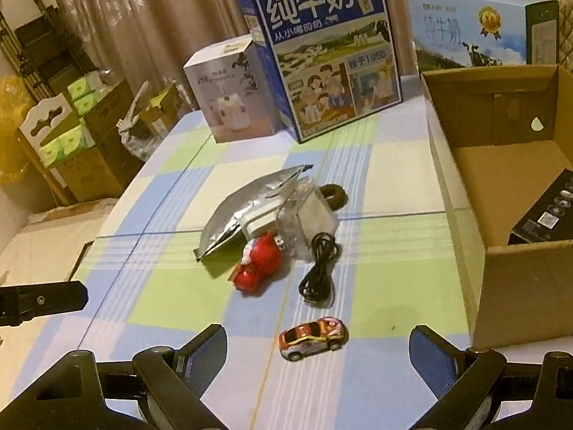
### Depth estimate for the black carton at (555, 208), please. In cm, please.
29.2

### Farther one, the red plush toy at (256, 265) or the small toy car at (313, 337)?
red plush toy

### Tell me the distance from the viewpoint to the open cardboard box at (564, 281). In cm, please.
22.9

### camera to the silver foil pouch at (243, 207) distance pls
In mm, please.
464

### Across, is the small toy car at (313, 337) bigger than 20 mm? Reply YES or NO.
YES

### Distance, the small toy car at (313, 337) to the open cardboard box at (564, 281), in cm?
22.7

